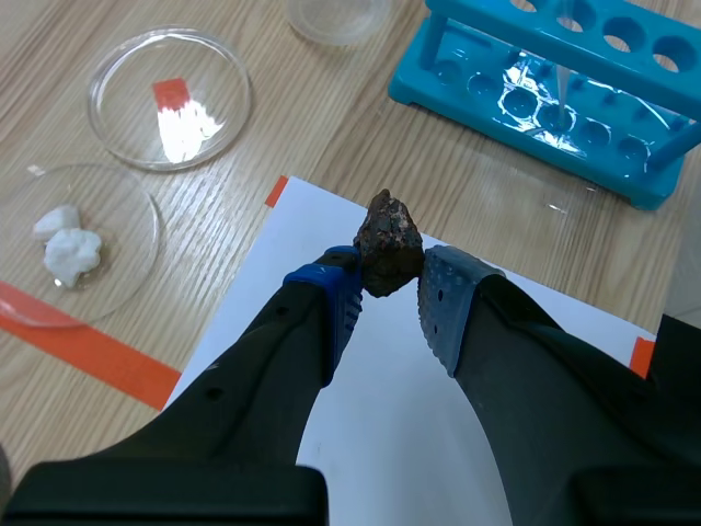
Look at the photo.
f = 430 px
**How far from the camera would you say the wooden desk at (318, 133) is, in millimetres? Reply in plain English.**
Looking through the camera, the wooden desk at (318, 133) is about 244mm away.

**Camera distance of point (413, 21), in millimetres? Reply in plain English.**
Measured from the camera, point (413, 21) is 269mm away.

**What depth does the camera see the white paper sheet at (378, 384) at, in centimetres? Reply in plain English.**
The white paper sheet at (378, 384) has a depth from the camera of 20.8cm.

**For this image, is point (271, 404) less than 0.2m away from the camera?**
yes

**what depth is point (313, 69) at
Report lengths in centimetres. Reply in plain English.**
Point (313, 69) lies at roughly 25.6cm from the camera.

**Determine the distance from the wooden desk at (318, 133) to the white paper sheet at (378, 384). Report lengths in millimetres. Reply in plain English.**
The actual distance between the wooden desk at (318, 133) and the white paper sheet at (378, 384) is close to 141mm.

